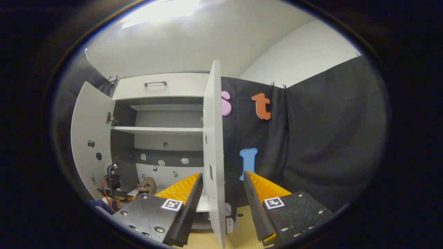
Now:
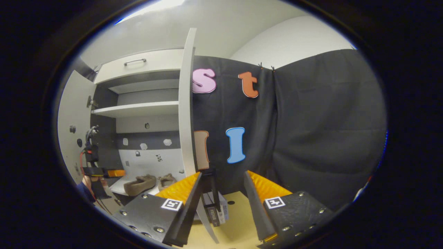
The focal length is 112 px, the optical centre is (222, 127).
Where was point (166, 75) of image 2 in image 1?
[187, 100]
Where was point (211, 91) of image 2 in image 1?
[227, 114]
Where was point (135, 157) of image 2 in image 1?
[152, 171]
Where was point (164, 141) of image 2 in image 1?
[182, 159]
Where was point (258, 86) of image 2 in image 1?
[271, 108]
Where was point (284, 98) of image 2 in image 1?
[295, 118]
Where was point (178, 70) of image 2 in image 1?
[201, 97]
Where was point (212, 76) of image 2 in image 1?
[228, 99]
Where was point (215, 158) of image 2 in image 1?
[228, 176]
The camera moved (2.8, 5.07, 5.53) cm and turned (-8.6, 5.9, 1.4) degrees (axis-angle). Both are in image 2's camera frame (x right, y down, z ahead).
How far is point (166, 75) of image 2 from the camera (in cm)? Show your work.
Match in image 1: (187, 100)
Lens distortion: too large to triangulate
Estimated depth ~ 41.0 cm
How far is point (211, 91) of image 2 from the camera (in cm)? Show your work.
Match in image 1: (227, 114)
Lens distortion: too large to triangulate
Estimated depth ~ 79.8 cm
